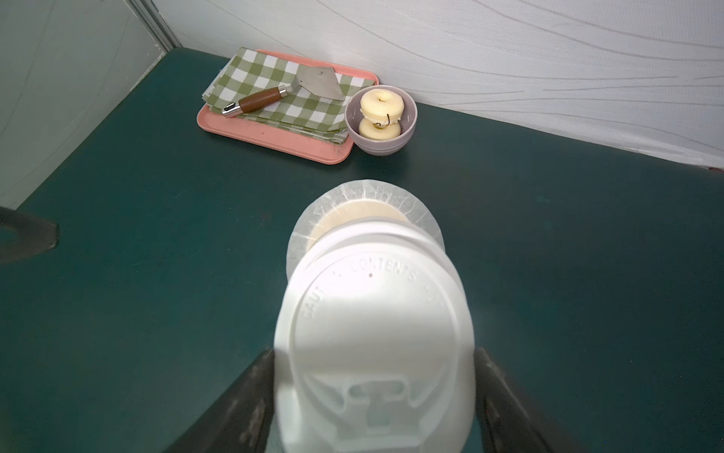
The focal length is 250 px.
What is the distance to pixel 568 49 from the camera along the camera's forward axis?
36.9cm

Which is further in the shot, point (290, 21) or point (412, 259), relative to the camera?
point (290, 21)

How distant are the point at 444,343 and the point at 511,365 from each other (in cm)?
29.0

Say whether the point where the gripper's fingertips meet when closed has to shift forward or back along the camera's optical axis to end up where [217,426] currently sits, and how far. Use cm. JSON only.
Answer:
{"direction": "back", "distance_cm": 3.0}

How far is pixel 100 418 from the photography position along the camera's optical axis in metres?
0.303

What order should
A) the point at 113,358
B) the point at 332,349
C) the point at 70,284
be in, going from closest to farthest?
the point at 332,349
the point at 113,358
the point at 70,284

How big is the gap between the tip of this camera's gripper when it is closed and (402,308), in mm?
25

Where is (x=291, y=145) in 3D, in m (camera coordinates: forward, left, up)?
(0.474, 0.137, 0.136)

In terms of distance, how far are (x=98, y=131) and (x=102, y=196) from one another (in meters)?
0.163

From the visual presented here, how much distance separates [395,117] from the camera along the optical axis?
1.355ft

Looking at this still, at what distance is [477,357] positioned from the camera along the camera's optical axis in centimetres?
9.3

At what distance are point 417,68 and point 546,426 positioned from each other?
1.694 feet

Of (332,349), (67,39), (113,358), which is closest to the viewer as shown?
(332,349)

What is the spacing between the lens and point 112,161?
0.472m

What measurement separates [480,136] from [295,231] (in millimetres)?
415

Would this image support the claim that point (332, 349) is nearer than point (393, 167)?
Yes

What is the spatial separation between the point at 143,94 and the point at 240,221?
40.6cm

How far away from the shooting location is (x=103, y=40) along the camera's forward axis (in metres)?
0.512

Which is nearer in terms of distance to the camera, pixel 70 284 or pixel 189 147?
pixel 70 284

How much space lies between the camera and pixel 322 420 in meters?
0.087

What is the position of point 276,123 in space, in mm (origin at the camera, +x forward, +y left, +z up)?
(493, 172, 182)

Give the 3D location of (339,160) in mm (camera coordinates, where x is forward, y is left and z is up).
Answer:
(445, 44, 103)

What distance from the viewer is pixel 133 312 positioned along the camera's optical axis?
1.164 ft

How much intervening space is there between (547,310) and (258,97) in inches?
23.04

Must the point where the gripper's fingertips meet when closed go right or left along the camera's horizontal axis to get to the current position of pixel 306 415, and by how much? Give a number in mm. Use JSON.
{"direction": "left", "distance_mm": 21}

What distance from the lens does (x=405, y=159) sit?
45.7 cm

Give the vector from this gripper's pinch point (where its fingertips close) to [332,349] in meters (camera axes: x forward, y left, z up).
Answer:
(0.002, 0.013, 0.006)
